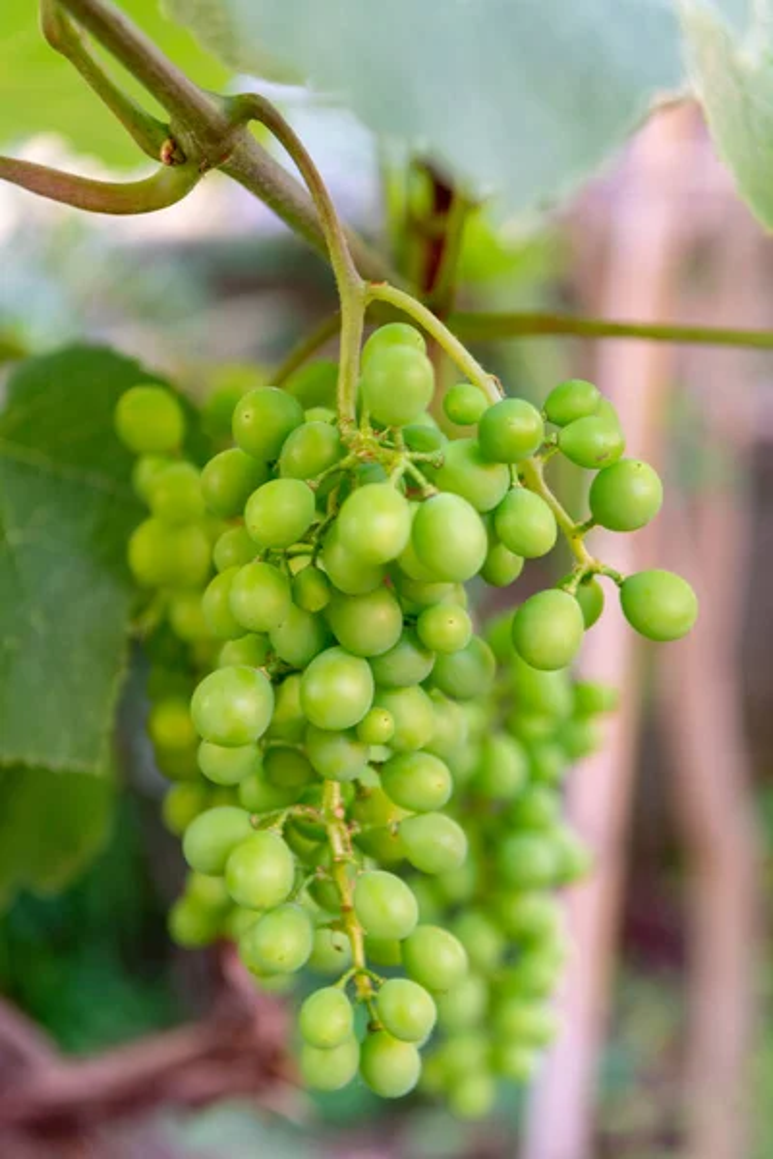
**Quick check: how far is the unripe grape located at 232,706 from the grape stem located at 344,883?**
My estimate is 46 mm.

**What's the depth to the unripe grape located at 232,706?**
It's roughly 321 mm from the lens.

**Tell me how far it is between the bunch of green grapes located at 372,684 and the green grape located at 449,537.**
Approximately 38 mm.

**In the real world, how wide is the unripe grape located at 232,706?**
Around 15 mm, I'd say.

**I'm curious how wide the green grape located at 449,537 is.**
Close to 13 mm.

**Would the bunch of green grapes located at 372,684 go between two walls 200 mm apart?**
Yes

